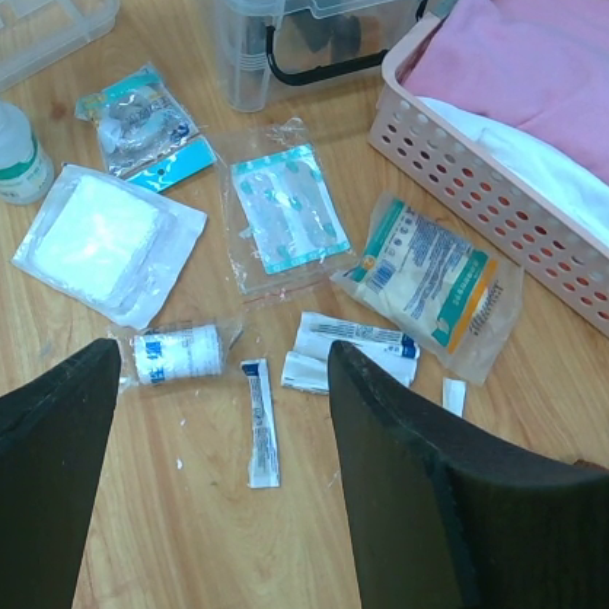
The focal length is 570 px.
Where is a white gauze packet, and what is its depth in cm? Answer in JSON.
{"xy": [112, 244], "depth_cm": 39.0}
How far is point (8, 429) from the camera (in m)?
0.09
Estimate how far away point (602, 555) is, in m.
0.04
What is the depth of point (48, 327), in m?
0.39
